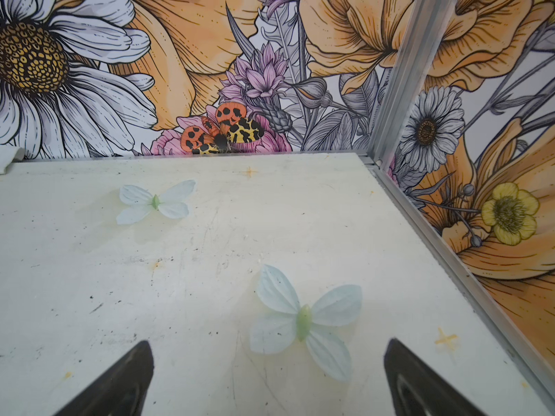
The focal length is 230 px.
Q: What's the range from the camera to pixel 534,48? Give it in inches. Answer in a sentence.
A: The z-distance from the camera to pixel 534,48 is 10.0 inches.
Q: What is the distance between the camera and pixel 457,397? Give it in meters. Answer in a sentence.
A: Pixel 457,397 is at a depth of 0.063 meters.
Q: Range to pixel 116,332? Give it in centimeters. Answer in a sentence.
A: From where the picture was taken, pixel 116,332 is about 18.7 centimeters away.
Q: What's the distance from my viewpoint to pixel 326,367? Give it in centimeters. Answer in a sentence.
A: The z-distance from the camera to pixel 326,367 is 18.0 centimeters.
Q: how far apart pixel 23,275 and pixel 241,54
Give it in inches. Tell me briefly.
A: Straight-line distance, pixel 23,275 to pixel 241,54: 14.7 inches.
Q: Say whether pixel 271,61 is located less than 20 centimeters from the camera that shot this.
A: No.
